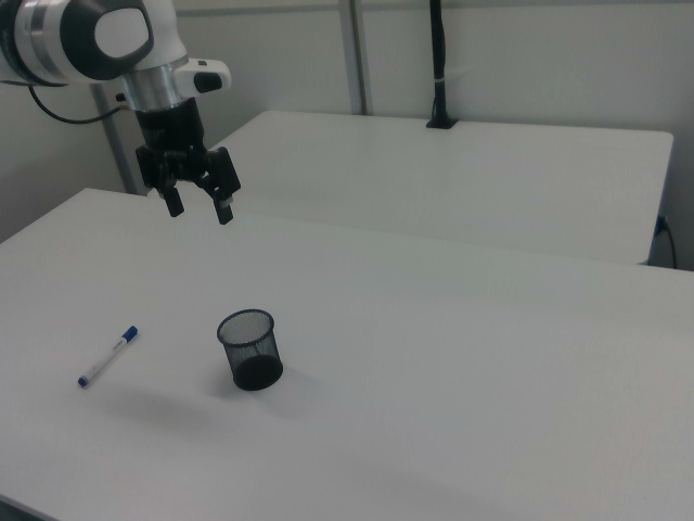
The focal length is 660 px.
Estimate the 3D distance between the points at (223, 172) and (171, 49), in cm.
15.7
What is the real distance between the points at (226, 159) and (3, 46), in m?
0.270
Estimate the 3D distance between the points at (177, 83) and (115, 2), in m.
0.118
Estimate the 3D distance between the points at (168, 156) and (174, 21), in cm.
17.3
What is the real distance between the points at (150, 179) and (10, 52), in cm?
24.8
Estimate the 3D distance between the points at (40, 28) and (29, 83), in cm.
9.2
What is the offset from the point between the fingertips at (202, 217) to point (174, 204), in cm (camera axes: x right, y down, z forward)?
-4.2, -1.9, 1.1
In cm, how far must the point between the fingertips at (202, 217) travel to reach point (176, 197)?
5.1
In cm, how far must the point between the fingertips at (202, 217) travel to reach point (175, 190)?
5.6
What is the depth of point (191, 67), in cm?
78.7
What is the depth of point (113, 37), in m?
0.684
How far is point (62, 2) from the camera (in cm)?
66.3
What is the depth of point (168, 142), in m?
0.816
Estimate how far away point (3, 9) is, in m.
0.705
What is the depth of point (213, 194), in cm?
85.5
